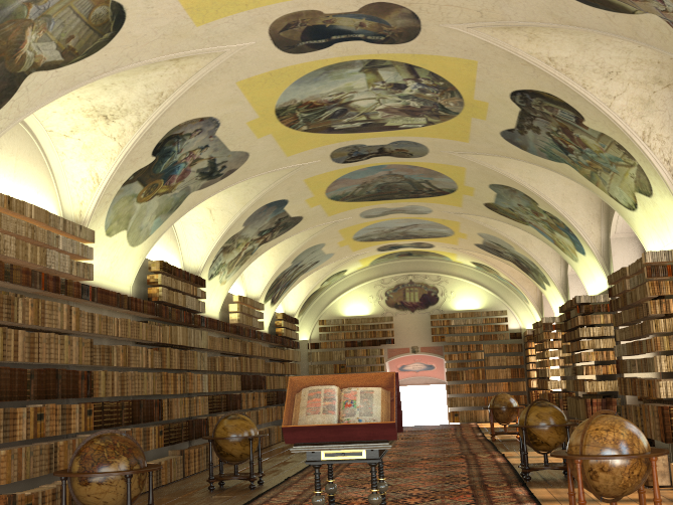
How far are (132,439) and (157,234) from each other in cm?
938

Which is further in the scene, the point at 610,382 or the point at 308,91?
the point at 610,382

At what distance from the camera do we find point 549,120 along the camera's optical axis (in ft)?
55.4

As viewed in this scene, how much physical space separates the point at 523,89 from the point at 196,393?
1304 cm

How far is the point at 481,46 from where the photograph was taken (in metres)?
14.5

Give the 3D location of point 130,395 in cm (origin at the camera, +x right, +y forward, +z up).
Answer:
(-444, 1921, -308)

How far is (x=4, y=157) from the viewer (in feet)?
46.9

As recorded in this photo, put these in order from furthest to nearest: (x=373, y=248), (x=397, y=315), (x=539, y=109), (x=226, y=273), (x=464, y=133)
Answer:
(x=397, y=315), (x=373, y=248), (x=226, y=273), (x=464, y=133), (x=539, y=109)

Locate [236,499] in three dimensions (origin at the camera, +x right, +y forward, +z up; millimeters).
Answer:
(-1711, 15383, -4234)

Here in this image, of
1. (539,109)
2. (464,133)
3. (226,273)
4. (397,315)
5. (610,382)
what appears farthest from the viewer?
(397,315)

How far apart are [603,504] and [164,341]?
10532mm

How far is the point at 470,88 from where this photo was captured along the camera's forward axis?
16.7 metres

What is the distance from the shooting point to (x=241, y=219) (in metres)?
23.9

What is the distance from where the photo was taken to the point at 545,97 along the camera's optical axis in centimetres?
1579

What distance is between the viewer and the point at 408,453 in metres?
23.5

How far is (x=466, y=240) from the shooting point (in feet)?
113

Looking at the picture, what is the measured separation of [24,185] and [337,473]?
8810 millimetres

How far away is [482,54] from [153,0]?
18.7 feet

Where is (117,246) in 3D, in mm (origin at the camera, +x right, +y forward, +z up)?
(-4490, 18188, 115)

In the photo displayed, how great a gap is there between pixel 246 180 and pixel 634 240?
9.91m

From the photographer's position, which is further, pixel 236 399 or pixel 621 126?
pixel 236 399

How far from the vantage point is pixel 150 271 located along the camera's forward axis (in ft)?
66.2
